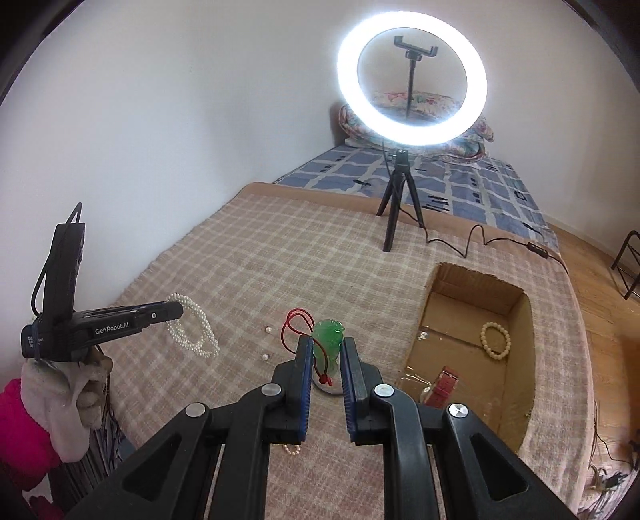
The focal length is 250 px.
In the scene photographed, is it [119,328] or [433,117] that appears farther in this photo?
[433,117]

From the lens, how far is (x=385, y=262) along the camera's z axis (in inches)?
17.84

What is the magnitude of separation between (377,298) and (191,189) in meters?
0.534

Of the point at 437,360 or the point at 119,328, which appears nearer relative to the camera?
the point at 119,328

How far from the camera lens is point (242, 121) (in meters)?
0.610

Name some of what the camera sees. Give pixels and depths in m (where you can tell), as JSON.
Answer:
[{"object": "green jade pendant", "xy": [328, 334], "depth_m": 0.130}, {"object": "small pink bead bracelet", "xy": [291, 449]}, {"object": "necklace", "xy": [192, 329]}, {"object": "cream bead bracelet", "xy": [496, 340]}, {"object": "red cord", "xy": [291, 320]}, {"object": "open cardboard box", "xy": [475, 294], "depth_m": 0.340}]

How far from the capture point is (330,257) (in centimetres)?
47.2

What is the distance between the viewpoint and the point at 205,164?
564 mm

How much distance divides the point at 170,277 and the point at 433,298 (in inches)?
20.33

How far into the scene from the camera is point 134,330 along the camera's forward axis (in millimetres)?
147

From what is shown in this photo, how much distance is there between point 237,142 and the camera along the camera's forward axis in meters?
0.632

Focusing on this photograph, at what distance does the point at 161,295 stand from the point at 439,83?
169.2 centimetres

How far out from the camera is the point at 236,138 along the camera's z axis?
0.622 m

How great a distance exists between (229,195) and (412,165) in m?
0.725

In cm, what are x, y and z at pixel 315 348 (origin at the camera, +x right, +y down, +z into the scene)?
(-0.3, 3.8, 13.1)

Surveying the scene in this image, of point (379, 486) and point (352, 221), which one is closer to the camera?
point (379, 486)

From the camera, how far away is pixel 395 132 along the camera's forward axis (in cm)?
37.2

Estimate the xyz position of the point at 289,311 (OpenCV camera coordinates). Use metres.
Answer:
(-0.052, 0.052, 0.384)
